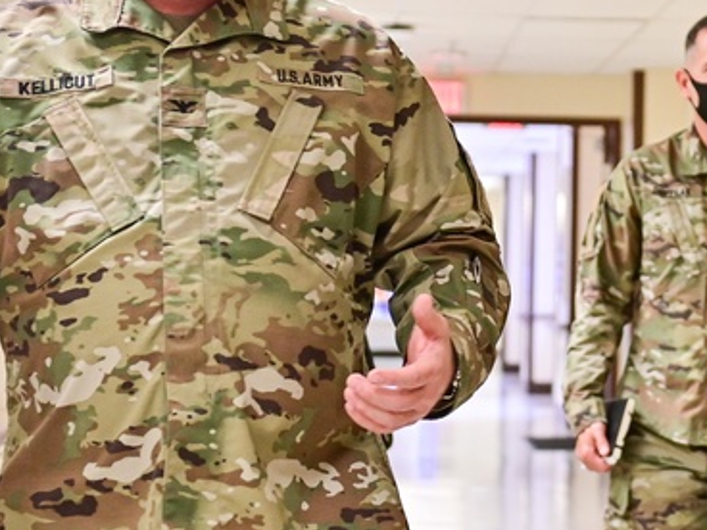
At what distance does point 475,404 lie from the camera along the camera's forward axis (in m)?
16.0

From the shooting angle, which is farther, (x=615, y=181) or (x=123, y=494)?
(x=615, y=181)

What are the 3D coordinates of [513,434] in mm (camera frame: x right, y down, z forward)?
(1230, 1310, 12831)

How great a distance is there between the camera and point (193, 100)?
6.44 feet

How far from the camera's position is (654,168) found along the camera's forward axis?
3713 mm

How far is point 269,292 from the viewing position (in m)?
1.92

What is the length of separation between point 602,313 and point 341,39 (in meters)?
1.86

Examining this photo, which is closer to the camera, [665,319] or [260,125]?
[260,125]

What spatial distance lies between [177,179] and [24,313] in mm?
231

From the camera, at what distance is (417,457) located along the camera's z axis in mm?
10973

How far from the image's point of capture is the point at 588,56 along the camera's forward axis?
10809 mm

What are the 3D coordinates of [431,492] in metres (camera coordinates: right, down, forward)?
(0.43, 1.26, 9.24)

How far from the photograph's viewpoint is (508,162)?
73.9ft

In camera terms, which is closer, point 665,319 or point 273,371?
point 273,371

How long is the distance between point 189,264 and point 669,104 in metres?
9.85

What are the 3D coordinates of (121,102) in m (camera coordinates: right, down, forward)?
(-0.26, -0.18, 1.96)

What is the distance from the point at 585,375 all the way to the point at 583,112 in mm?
8424

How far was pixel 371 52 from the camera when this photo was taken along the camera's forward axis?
2037 millimetres

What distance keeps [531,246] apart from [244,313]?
56.9 feet

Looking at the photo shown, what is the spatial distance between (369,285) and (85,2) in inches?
18.5

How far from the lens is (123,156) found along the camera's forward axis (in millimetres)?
1945
